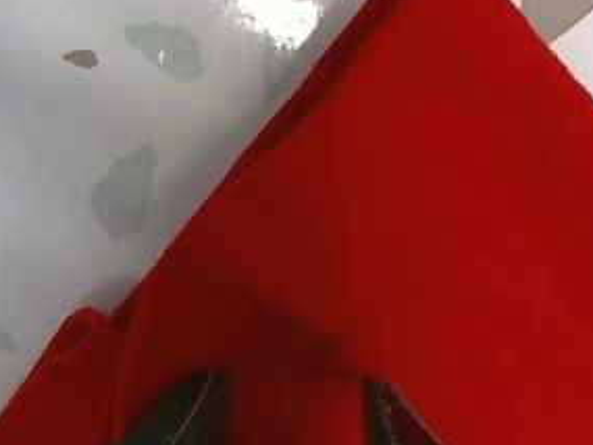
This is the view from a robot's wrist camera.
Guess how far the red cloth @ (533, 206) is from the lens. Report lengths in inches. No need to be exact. Around 6 in.
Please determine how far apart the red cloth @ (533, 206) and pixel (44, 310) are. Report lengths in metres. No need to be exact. 0.09 m or so.
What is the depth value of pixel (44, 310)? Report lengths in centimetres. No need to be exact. Somewhere near 15 cm.
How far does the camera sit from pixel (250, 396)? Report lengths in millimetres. Approximately 157 mm.
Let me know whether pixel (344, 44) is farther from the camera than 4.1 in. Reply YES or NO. YES
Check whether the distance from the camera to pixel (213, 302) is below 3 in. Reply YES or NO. NO
